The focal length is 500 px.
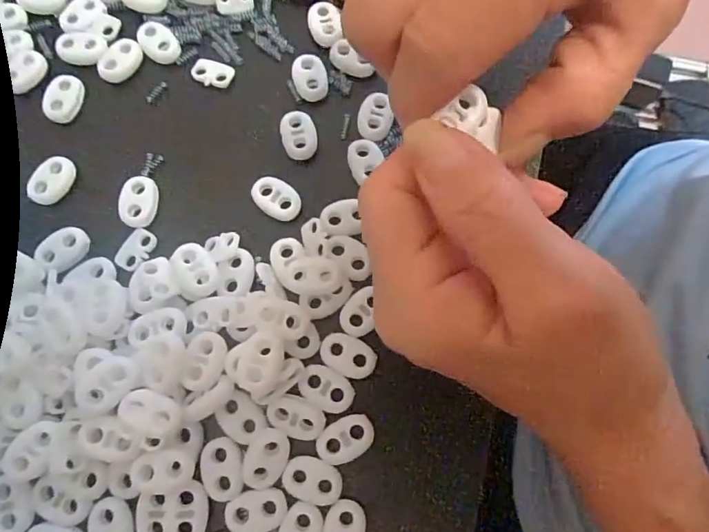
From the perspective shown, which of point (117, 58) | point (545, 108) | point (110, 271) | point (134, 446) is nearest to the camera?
point (545, 108)

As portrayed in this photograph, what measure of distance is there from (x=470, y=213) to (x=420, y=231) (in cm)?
2.0

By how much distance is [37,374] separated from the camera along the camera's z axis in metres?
0.186

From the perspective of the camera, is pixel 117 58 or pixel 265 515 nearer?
pixel 265 515

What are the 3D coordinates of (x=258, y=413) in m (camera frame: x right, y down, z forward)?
(-0.037, 0.057, 0.191)

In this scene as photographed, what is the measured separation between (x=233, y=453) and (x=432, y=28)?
0.521 ft

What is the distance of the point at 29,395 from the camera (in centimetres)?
18.5

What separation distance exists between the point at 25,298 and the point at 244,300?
87 millimetres

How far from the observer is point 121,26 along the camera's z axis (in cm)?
23.9

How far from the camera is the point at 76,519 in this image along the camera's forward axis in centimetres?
18.3

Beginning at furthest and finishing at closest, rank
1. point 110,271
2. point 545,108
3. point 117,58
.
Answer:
1. point 117,58
2. point 110,271
3. point 545,108

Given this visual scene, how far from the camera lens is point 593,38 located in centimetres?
13.8

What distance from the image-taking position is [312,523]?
0.182 m

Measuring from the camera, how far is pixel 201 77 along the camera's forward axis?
0.755 ft

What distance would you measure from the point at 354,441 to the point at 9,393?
0.426ft

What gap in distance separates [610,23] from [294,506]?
186 millimetres

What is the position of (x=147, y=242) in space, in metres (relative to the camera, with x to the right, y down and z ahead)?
(-0.088, -0.010, 0.211)

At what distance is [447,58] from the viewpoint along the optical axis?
4.93 inches

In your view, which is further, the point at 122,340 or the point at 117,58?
the point at 117,58

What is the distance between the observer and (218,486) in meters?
0.184

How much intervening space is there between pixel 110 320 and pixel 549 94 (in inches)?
6.71

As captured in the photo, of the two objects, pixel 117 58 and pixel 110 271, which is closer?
pixel 110 271

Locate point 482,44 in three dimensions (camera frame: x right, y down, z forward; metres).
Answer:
(0.032, -0.055, 0.123)
